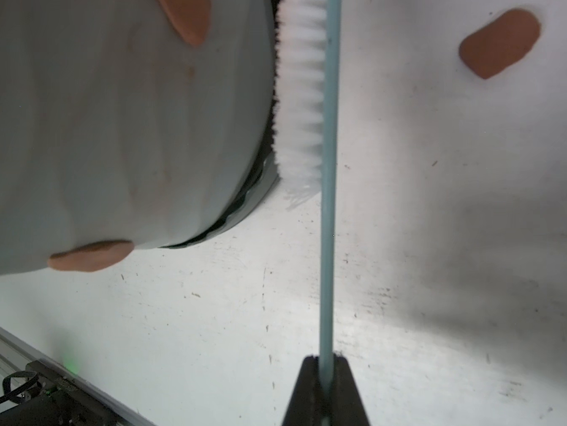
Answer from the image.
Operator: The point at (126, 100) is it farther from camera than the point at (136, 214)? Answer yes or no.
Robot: no
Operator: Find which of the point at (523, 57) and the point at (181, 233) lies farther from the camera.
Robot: the point at (181, 233)
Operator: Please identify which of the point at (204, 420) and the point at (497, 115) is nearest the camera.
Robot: the point at (497, 115)
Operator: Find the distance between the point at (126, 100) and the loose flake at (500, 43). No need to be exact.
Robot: approximately 14 centimetres
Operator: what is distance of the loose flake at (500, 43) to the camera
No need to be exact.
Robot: approximately 11 centimetres
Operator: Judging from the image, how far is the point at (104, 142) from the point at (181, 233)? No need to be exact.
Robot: approximately 6 centimetres
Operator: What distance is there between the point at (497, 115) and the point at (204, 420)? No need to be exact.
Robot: approximately 26 centimetres
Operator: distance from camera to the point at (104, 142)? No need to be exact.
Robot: approximately 9 centimetres
